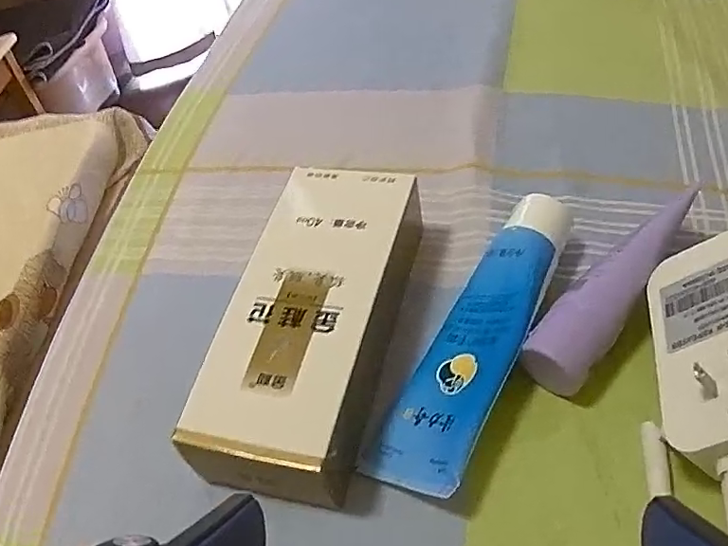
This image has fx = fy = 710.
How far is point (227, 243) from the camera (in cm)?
34.1
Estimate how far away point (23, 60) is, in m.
1.359
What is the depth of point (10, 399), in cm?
68.3
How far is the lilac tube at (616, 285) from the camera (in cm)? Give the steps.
Actual span ≈ 2.4 cm
Edge pixels: (591, 266), (639, 303)
Span in pixels = √((639 − 591)² + (303 − 266)²) = 61 px
Depth = focal length × actual span / span in pixels = 710 × 2.4 / 61 = 27.9 cm
